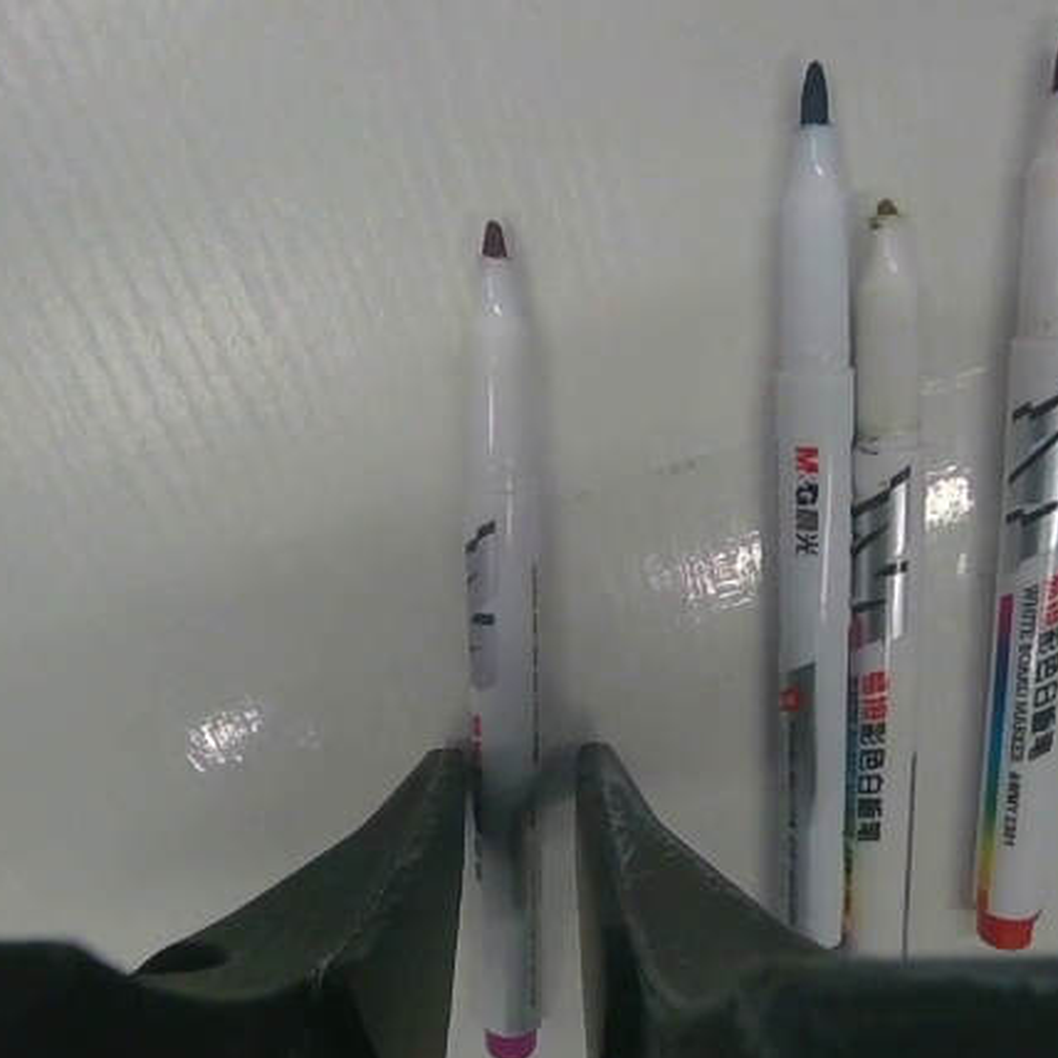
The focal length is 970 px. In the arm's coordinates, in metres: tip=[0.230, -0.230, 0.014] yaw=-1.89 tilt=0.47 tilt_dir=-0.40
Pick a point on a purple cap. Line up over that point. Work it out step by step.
Purple cap: pixel (503, 1049)
Spot straight below the gripper: (520, 763)
Gap right in the image ~ -0.004 m
Gap up in the image ~ -0.053 m
Image right, in the arm's axes = (cos(yaw), sin(yaw)) = (cos(-1.89), sin(-1.89)) = (-0.314, -0.949)
Image up, in the arm's axes = (-sin(yaw), cos(yaw)) = (0.949, -0.314)
Move = gap right * image right + gap up * image up = -0.004 * (-0.314, -0.949) + (-0.053) * (0.949, -0.314) = (-0.049, 0.020) m
Target = tip + move = (0.230, -0.230) + (-0.049, 0.020) = (0.181, -0.210) m
Distance to move = sqrt((-0.049)**2 + 0.020**2) = 0.053 m
Lined up already (within 0.02 m)? 0.053 >= 0.02, so no
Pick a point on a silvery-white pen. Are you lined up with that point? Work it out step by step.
Silvery-white pen: pixel (816, 332)
Spot straight below the gripper: (520, 763)
Gap right in the image ~ 0.040 m
Gap up in the image ~ 0.065 m
Image right, in the arm's axes = (cos(yaw), sin(yaw)) = (cos(-1.89), sin(-1.89)) = (-0.314, -0.949)
Image up, in the arm's axes = (-sin(yaw), cos(yaw)) = (0.949, -0.314)
Move = gap right * image right + gap up * image up = 0.040 * (-0.314, -0.949) + 0.065 * (0.949, -0.314) = (0.049, -0.058) m
Target = tip + move = (0.230, -0.230) + (0.049, -0.058) = (0.279, -0.288) m
Distance to move = sqrt(0.049**2 + (-0.058)**2) = 0.076 m
Lined up (within 0.02 m)? 0.076 >= 0.02, so no
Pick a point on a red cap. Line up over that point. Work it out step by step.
Red cap: pixel (1002, 933)
Spot straight below the gripper: (520, 763)
Gap right in the image ~ 0.080 m
Gap up in the image ~ -0.031 m
Image right, in the arm's axes = (cos(yaw), sin(yaw)) = (cos(-1.89), sin(-1.89)) = (-0.314, -0.949)
Image up, in the arm's axes = (-sin(yaw), cos(yaw)) = (0.949, -0.314)
Move = gap right * image right + gap up * image up = 0.080 * (-0.314, -0.949) + (-0.031) * (0.949, -0.314) = (-0.055, -0.066) m
Target = tip + move = (0.230, -0.230) + (-0.055, -0.066) = (0.175, -0.296) m
Distance to move = sqrt((-0.055)**2 + (-0.066)**2) = 0.086 m
Lined up already (within 0.02 m)? 0.086 >= 0.02, so no
